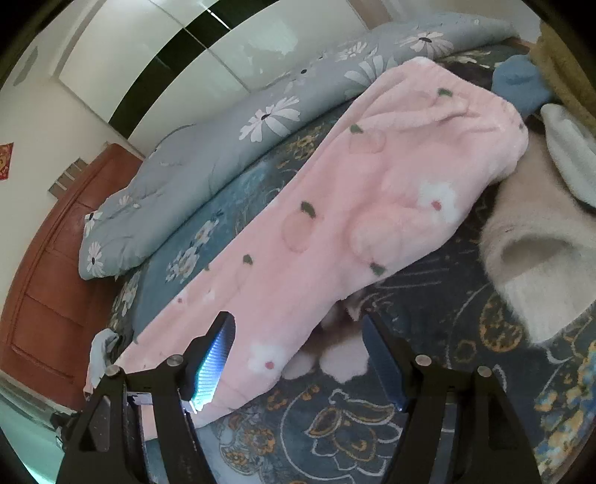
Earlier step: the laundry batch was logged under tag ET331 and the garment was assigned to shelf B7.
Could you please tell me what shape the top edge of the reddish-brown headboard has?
The top edge of the headboard looks curved.
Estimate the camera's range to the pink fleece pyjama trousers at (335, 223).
17.3 cm
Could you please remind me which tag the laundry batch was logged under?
The laundry batch was logged under tag ET331.
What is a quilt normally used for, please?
A quilt is normally used to keep a person warm in bed.
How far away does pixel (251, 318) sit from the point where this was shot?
17.7 cm
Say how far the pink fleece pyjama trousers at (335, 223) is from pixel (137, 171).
181.6 cm
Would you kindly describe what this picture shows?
A black two-jawed gripper is over a bed with dark patterned bedding, where a pink fleece garment lies beside a rumpled floral quilt and some other soft items.
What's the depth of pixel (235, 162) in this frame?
51.6 cm
